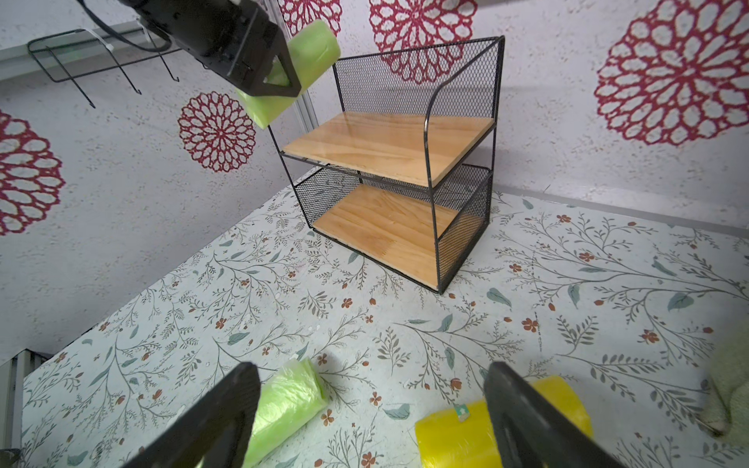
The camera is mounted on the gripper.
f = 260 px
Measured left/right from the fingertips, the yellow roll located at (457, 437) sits 3 inches right.
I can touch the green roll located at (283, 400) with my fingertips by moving 4 inches left, 7 inches down and 4 inches forward.
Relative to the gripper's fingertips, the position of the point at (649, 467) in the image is lower.
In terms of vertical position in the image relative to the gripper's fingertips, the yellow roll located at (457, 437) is further down.
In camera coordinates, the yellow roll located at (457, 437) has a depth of 8 inches.
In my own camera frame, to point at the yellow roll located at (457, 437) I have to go down.
